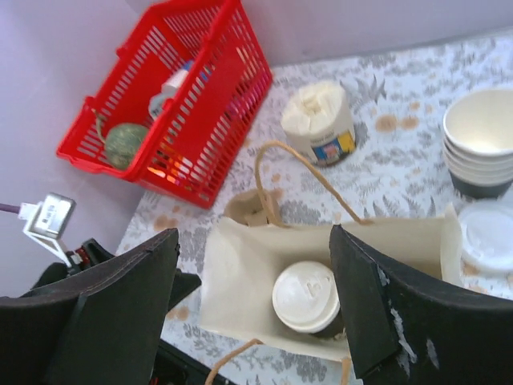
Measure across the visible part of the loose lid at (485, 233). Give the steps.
True size ≈ 10.0 cm
Edge pixels: (485, 200), (485, 273)
Apparent size = 273 − 200 = 73 px
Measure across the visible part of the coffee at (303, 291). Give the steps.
True size ≈ 8.7 cm
Edge pixels: (297, 262), (312, 333)
Apparent size = √((312 − 297)² + (333 − 262)²) = 73 px
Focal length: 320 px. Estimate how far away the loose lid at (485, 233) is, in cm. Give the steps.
Depth = focal length × true size / apparent size = 320 × 10.0 / 73 = 43.8 cm
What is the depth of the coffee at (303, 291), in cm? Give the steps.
Depth = focal length × true size / apparent size = 320 × 8.7 / 73 = 38.1 cm
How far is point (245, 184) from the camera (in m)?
0.702
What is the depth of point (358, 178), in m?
0.574
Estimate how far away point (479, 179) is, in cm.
37.3
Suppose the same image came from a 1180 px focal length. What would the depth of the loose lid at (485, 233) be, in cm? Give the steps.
Depth = focal length × true size / apparent size = 1180 × 10.0 / 73 = 161.6 cm
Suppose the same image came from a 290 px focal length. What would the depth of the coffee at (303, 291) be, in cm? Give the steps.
Depth = focal length × true size / apparent size = 290 × 8.7 / 73 = 34.6 cm
